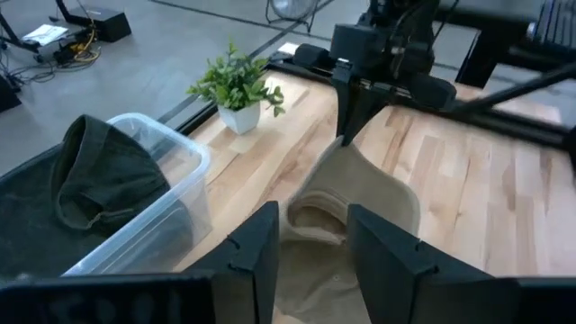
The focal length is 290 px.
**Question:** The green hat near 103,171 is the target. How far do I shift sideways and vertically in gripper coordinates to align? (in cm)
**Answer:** left by 26.6 and down by 8.6

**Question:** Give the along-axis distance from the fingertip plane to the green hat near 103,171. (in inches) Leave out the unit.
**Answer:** 10.7

